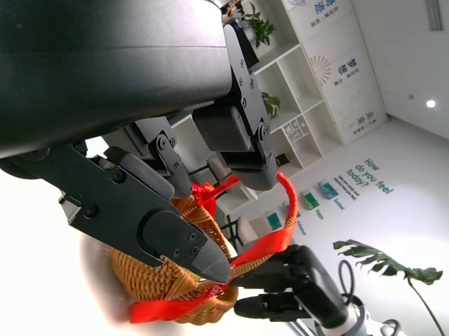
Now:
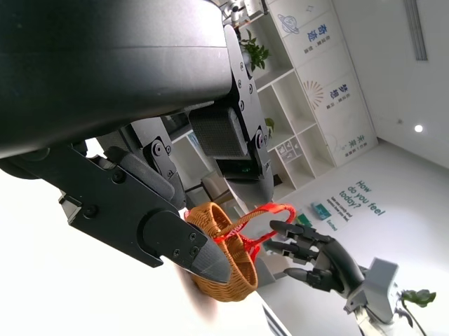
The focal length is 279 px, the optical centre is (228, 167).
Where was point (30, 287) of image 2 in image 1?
[10, 297]
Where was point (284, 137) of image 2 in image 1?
[290, 116]
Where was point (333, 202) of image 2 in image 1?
[341, 181]
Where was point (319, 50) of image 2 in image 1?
[327, 23]
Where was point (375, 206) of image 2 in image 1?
[383, 185]
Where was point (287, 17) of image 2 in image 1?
out of view
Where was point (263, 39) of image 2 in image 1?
[268, 13]
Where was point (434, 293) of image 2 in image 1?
[441, 272]
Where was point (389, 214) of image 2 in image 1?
[397, 192]
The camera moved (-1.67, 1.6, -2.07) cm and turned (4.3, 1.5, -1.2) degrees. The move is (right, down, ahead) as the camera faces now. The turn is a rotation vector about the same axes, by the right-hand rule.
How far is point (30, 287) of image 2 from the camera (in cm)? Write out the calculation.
Same point in image 1: (10, 297)
Lens distortion: small
With the camera's turn undone = (10, 297) rotated by (-4.3, -1.5, 1.2) degrees = (-14, 322)
Disparity in x = -14 - 30 = -44 px
Pixels from centre = -14 - 228 = -242 px
Depth = (focal length · move right - pixels from centre · move ahead) / disparity = (279 · (-1.67) - (-242) · (-2.07)) / (-44) = (-465.93 - 500.94) / (-44) = -966.87 / (-44) = 22.0 cm
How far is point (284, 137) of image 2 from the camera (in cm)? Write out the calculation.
Same point in image 1: (290, 116)
Lens distortion: small
With the camera's turn undone = (290, 116) rotated by (-4.3, -1.5, 1.2) degrees = (283, 139)
Disparity in y = 139 - 137 = 2 px, too small to triangulate
Depth ≈ 396.7 cm
